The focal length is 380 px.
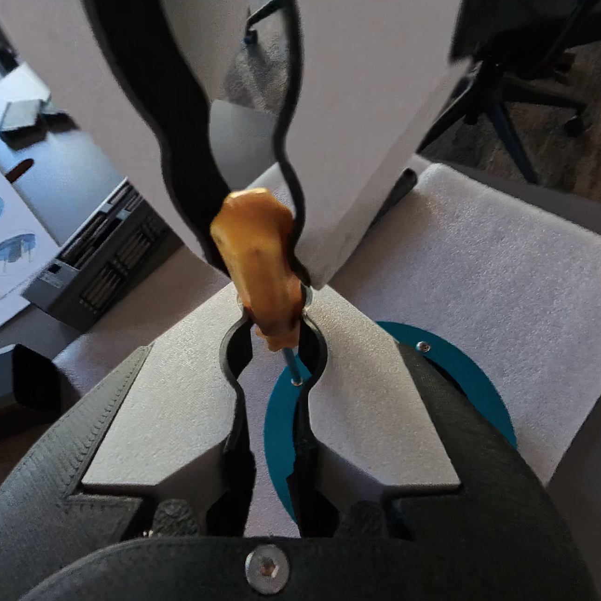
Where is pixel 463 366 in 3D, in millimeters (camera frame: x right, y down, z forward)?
(84, 35, 201)

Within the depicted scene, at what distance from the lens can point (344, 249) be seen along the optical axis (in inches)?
3.25

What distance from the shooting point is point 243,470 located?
0.214 metres

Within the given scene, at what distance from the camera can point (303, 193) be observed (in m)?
0.066

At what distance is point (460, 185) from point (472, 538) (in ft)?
0.957

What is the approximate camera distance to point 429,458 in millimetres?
69

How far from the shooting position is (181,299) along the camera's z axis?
27.5cm

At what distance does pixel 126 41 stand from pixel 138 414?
0.216ft

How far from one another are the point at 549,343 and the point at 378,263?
0.115 meters

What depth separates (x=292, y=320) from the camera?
11.5cm

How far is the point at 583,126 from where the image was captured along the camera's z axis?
49.02 inches

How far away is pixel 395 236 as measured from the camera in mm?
284

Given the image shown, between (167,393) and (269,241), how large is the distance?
1.56 inches

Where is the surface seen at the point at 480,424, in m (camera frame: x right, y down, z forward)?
(0.035, 0.025, 0.076)

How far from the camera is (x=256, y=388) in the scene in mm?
237

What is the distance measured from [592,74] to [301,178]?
74.01 inches

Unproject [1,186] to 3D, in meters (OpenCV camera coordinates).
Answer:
(-0.286, -0.109, 0.344)

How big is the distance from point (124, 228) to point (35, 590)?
25.8 cm
